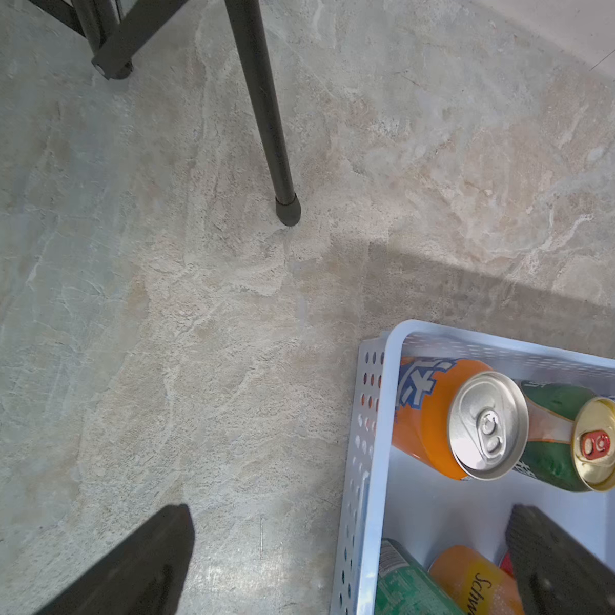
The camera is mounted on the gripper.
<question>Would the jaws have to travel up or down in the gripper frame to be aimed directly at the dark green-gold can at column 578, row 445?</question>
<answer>down</answer>
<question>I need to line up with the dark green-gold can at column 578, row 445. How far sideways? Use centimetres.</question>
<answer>13.7 cm right</answer>
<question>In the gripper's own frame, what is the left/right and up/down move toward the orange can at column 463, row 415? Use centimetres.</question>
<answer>5.8 cm right and 3.4 cm down</answer>
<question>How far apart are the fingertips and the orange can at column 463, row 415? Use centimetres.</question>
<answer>about 10.3 cm</answer>
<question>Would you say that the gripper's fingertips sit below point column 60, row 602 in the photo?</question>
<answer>no</answer>
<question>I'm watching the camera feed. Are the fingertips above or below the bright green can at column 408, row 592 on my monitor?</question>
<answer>above</answer>
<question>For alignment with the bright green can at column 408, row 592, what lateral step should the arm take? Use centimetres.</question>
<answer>3.5 cm right</answer>
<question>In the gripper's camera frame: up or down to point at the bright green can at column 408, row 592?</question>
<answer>down</answer>
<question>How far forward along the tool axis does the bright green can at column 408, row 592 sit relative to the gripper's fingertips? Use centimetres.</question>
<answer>about 5.6 cm</answer>
